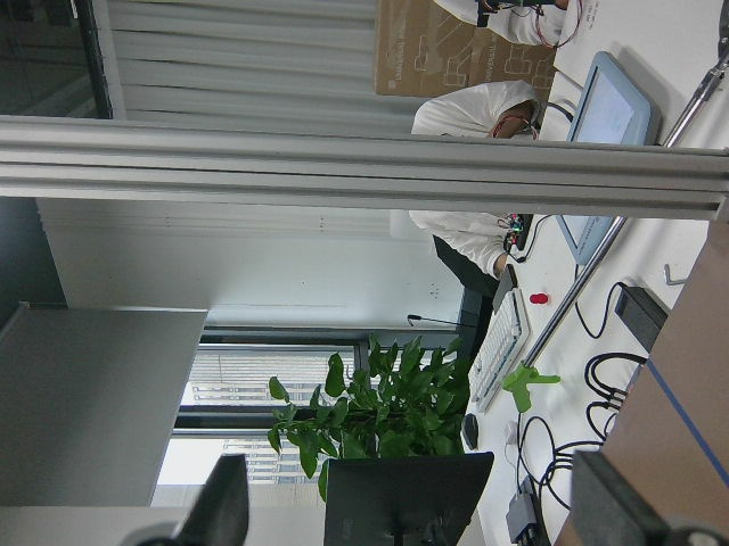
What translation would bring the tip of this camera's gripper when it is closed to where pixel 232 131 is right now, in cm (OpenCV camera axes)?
(-12.2, -17.4, 27.5)

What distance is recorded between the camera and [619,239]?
841mm

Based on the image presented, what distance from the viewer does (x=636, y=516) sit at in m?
0.111

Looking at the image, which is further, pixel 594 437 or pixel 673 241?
pixel 594 437

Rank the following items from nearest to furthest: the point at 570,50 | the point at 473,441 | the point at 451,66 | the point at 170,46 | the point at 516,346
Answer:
1. the point at 570,50
2. the point at 516,346
3. the point at 473,441
4. the point at 451,66
5. the point at 170,46

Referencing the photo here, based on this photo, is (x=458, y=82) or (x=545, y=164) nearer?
(x=545, y=164)

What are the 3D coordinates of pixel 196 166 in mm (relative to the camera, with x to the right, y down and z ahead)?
(-140, -88, 436)

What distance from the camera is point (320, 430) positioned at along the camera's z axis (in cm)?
300.7

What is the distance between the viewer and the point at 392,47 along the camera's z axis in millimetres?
2713

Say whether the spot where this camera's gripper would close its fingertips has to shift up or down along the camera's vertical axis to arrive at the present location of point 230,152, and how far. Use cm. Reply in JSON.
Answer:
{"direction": "up", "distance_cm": 15.7}

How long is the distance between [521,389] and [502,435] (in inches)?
14.96

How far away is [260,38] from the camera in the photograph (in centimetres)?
314.6

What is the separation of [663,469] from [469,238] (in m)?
1.158

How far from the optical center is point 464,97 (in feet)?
5.100

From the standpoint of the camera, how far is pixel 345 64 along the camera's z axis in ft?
10.567

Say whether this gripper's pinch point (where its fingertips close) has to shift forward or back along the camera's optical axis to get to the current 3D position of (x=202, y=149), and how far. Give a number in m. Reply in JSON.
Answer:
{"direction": "forward", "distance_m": 0.272}

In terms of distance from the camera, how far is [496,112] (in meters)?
1.488

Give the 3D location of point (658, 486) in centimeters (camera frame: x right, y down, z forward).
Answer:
(33.6, 24.6, 60.7)

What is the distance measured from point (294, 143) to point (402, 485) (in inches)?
31.30

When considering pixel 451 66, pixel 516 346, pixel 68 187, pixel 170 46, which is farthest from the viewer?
pixel 170 46

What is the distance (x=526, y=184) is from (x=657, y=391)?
1.084ft

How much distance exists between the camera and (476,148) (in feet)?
1.464

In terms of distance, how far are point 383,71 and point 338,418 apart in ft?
6.204

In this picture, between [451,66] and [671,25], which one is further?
[451,66]

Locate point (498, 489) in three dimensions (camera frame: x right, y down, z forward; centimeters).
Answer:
(34.1, 56.4, 137.5)

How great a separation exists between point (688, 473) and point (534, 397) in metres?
0.603

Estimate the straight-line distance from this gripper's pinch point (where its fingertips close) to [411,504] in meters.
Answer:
1.012
